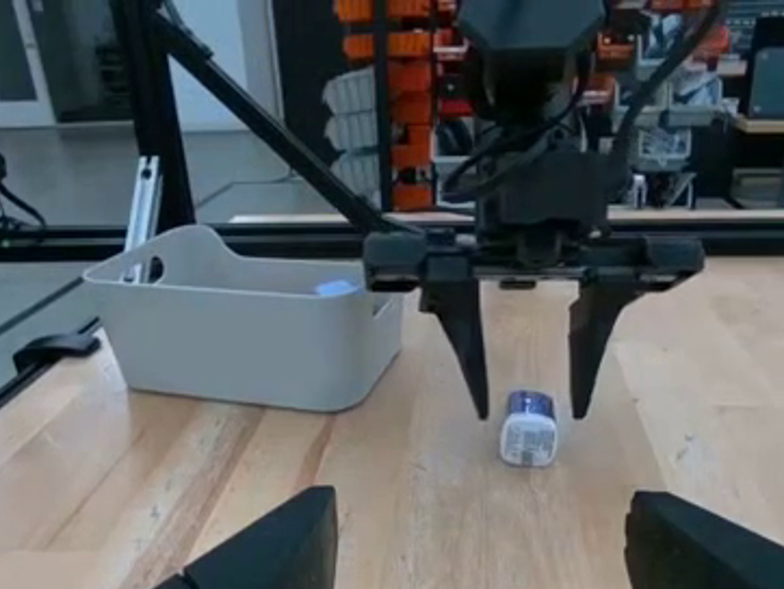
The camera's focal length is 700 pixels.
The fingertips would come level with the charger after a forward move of 26.0 centimeters.
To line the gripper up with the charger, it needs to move 5.3 centimeters right.
